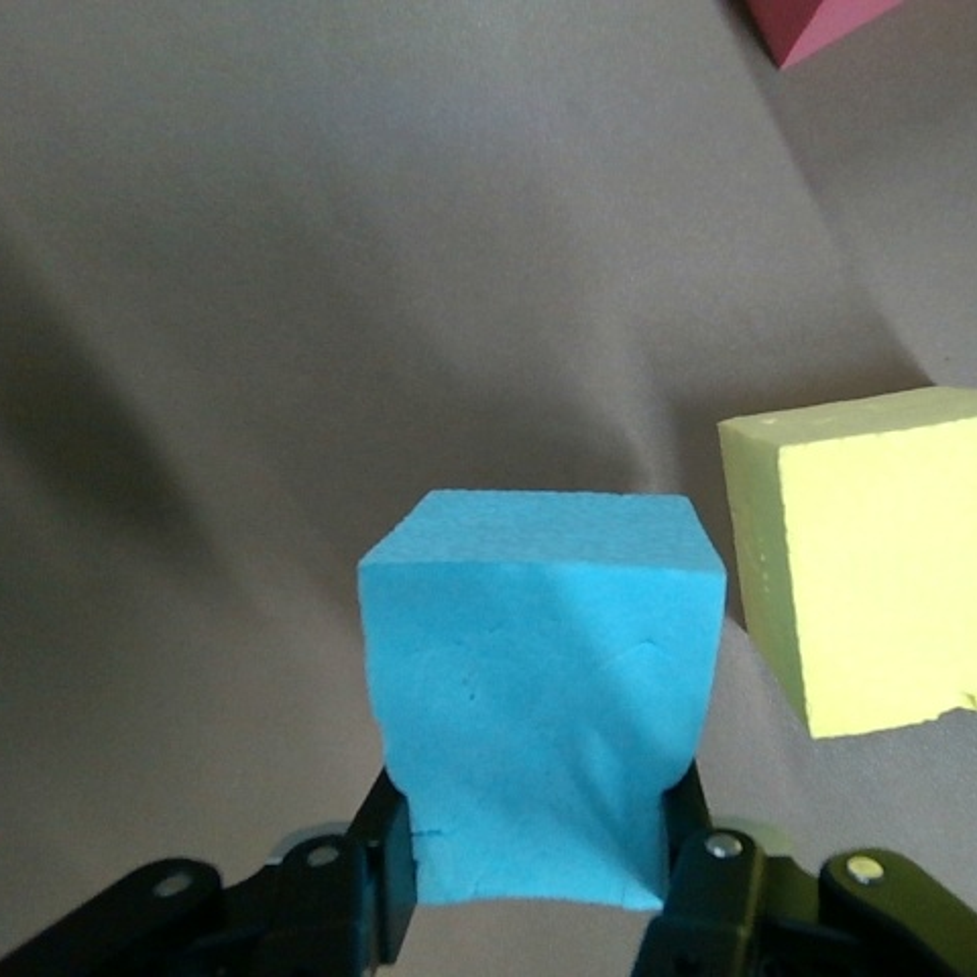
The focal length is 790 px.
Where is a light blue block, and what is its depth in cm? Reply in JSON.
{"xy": [542, 625], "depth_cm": 12.5}
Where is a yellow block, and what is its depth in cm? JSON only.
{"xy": [918, 528], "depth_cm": 14.5}
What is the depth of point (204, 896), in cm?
10.5
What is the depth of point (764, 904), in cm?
10.7
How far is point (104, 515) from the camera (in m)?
0.206
